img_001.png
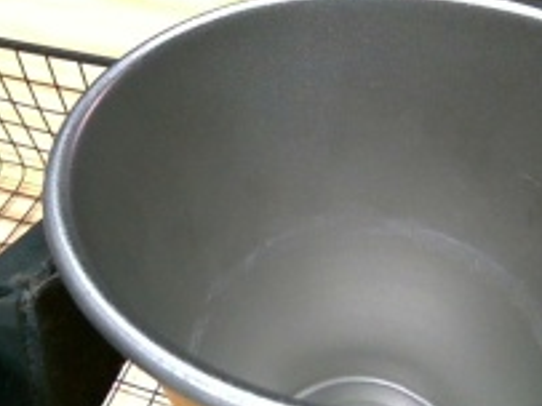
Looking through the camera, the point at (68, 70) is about 0.327m away.
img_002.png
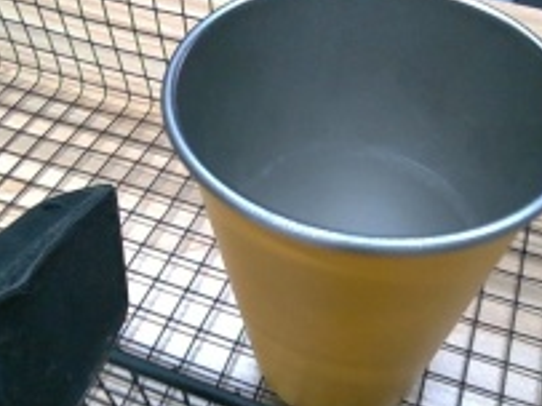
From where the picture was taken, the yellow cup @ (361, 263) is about 0.097m away.
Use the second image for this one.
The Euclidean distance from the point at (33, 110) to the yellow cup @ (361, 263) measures 0.243m.
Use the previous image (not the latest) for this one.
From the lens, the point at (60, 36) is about 0.351m away.
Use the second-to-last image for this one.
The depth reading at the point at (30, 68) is 0.332m.
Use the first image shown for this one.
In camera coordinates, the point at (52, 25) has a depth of 0.359m.
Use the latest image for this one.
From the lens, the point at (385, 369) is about 0.143m away.
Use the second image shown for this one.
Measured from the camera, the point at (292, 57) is 0.155m away.
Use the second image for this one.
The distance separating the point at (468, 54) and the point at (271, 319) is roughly 0.083m.
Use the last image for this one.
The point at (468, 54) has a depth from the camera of 0.144m.
